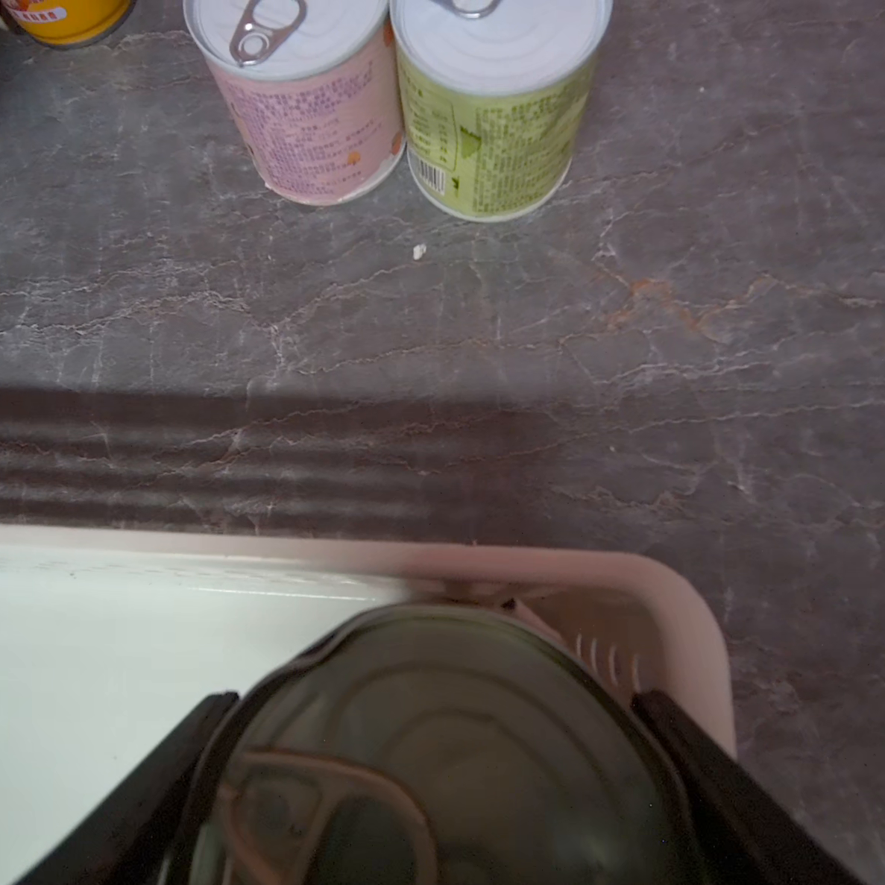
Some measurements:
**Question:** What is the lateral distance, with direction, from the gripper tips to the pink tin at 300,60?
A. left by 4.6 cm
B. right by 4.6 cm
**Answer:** A. left by 4.6 cm

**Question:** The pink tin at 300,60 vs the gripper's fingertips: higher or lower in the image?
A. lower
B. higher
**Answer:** B. higher

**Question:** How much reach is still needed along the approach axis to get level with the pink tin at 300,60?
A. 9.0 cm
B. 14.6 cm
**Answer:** B. 14.6 cm

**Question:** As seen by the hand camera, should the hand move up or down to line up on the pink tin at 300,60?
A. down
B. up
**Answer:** B. up

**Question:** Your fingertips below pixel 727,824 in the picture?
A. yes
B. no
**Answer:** B. no

